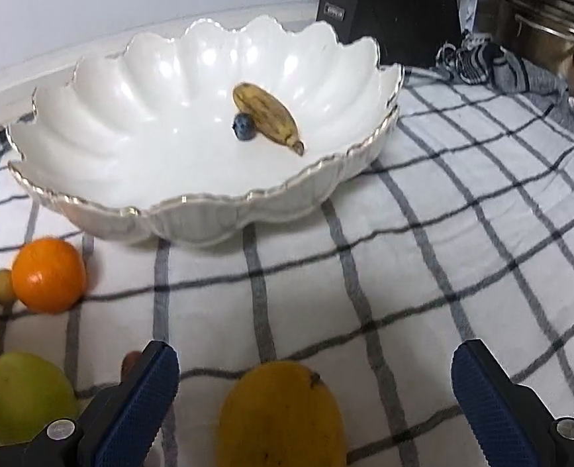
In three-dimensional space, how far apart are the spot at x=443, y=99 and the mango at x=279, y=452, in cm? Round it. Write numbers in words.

thirty-seven centimetres

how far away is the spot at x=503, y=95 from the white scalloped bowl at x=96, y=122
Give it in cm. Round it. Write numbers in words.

forty-one centimetres

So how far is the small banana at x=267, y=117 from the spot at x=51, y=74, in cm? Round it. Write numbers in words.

twenty-nine centimetres

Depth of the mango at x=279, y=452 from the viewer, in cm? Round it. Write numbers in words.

thirteen centimetres

